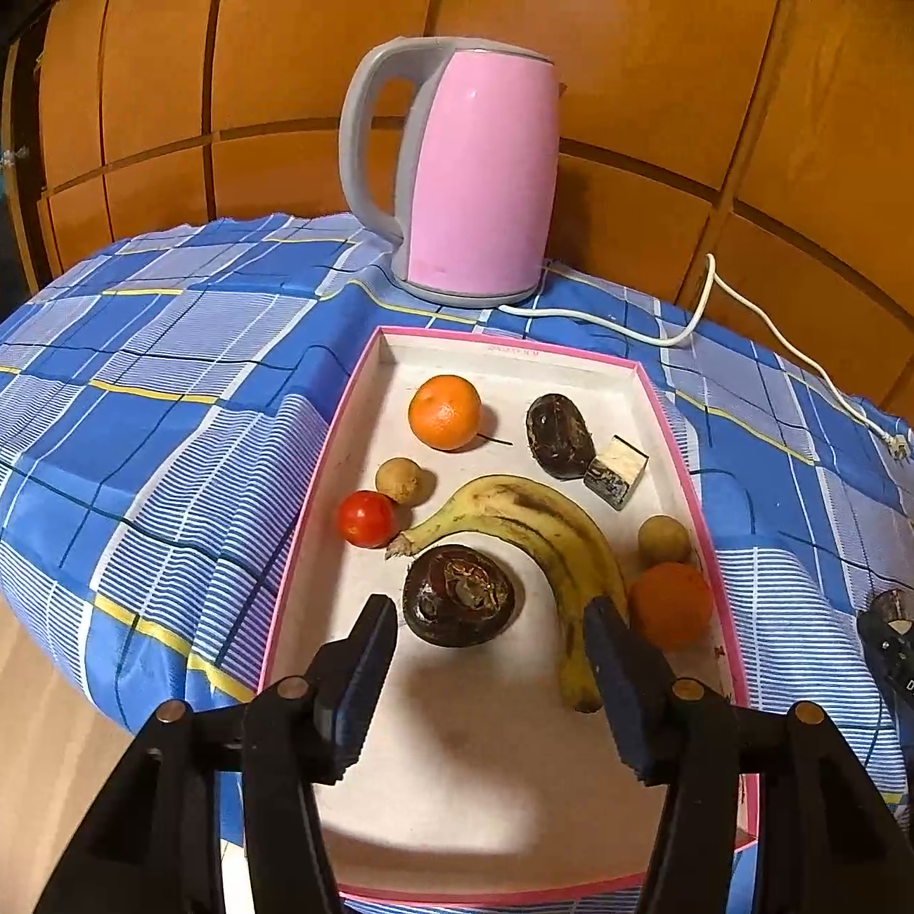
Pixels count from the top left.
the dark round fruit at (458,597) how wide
44 mm
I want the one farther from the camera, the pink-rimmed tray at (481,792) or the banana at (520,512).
the banana
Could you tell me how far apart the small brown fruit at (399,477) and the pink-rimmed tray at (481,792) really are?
142 mm
